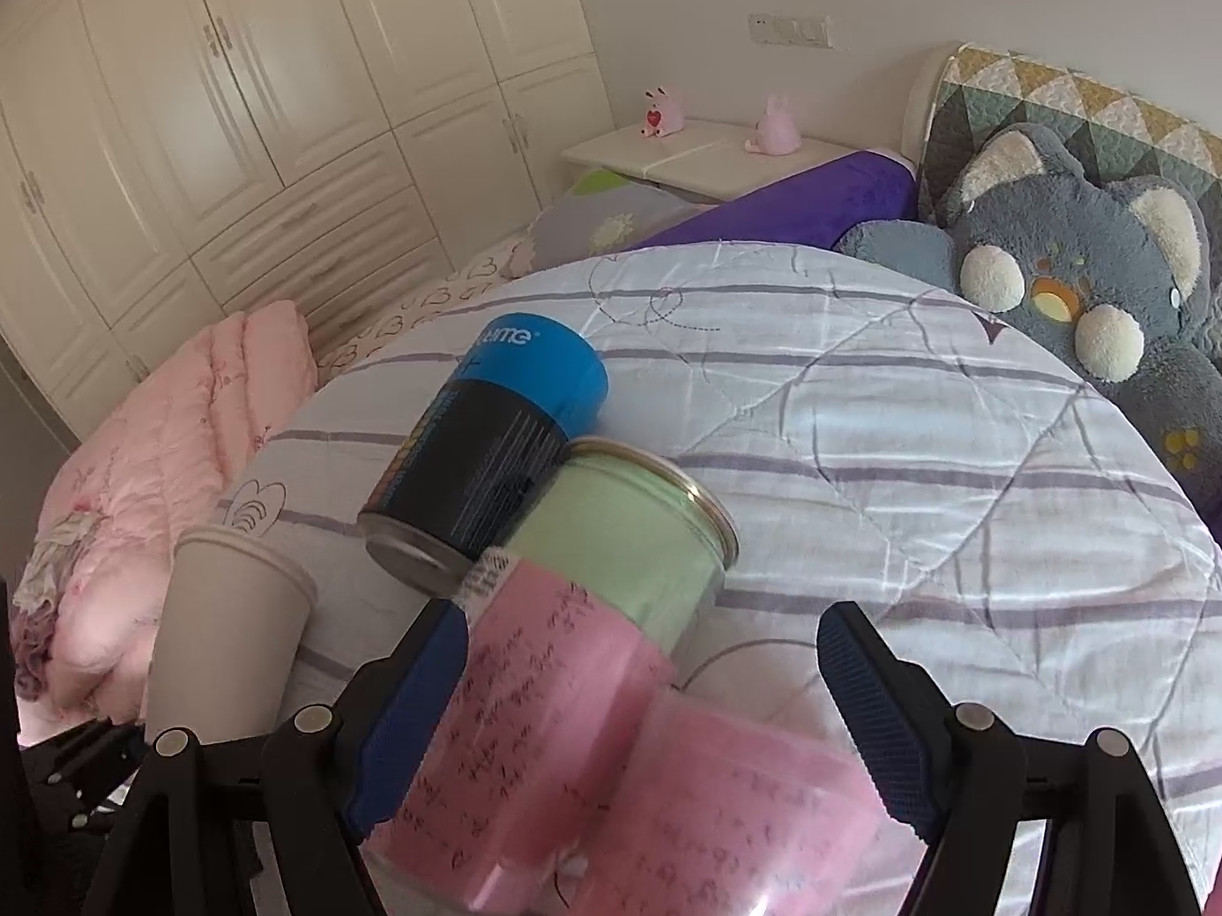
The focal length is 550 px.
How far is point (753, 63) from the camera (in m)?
1.10
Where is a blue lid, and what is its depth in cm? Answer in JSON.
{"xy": [544, 372], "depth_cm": 20.7}
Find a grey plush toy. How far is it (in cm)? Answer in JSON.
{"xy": [1092, 306], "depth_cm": 45.9}
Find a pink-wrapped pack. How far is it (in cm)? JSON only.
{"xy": [633, 816], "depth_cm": 10.2}
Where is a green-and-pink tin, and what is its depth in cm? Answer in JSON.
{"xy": [614, 559], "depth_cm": 13.7}
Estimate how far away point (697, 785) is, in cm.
9.9
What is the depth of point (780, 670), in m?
0.16
